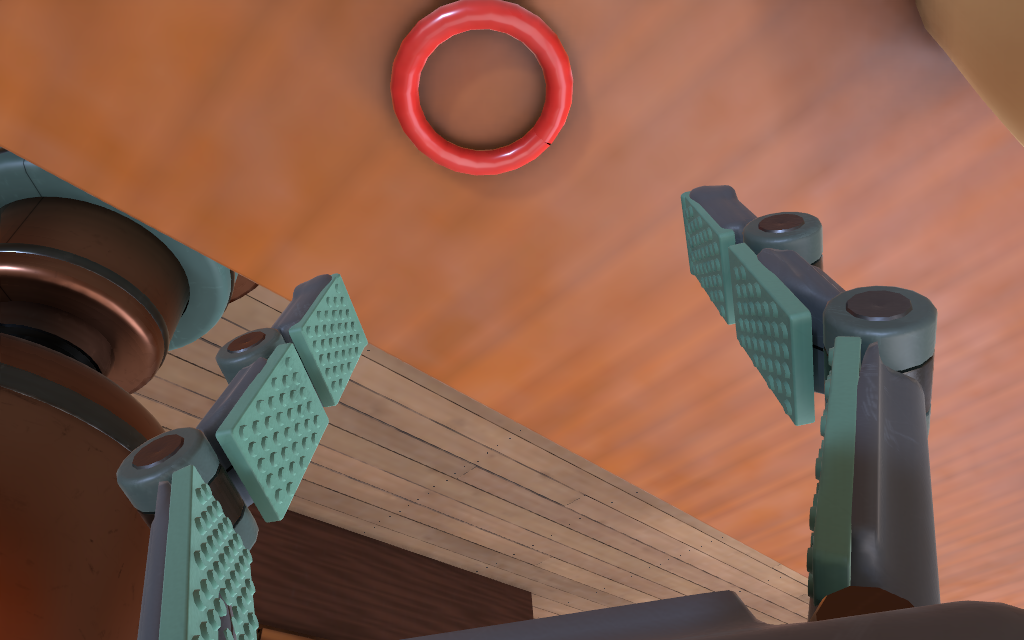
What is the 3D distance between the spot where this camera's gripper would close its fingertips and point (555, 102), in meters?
0.139

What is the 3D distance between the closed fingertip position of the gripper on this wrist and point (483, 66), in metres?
0.147

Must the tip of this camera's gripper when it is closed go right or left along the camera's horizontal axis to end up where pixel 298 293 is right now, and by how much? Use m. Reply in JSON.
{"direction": "left", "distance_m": 0.060}

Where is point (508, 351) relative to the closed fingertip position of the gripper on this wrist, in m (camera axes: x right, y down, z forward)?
(-0.003, 0.027, 0.236)

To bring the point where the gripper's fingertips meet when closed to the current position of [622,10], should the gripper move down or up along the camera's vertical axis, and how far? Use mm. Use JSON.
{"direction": "up", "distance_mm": 121}

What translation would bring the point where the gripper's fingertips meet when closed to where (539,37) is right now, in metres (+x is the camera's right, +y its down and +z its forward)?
(0.011, -0.107, 0.086)

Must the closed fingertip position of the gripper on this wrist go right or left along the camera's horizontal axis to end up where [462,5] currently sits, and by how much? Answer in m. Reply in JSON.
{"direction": "left", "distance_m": 0.020}

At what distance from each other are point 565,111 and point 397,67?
0.244ft

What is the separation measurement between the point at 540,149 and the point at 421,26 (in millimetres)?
74

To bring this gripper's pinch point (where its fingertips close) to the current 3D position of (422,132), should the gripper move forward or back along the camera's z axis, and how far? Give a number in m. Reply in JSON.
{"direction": "forward", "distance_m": 0.113}

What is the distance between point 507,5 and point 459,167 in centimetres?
7.4

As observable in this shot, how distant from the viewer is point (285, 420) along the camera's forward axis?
5.42 inches

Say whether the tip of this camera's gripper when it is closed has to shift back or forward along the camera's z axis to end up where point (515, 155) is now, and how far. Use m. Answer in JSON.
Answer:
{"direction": "forward", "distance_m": 0.124}

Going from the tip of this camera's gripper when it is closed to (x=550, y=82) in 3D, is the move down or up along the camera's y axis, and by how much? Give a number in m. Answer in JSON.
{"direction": "up", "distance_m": 0.095}

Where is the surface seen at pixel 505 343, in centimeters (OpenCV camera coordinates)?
(-0.4, 1.5, 40.1)

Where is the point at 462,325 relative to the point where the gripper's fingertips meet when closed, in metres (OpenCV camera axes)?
(-0.031, 0.010, 0.217)

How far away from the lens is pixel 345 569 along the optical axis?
2314 mm

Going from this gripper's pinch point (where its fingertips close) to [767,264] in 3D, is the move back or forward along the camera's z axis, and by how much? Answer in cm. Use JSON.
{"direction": "back", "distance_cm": 4.7}

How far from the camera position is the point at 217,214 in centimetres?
32.0

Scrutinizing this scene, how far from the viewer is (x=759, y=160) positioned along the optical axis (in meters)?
0.317
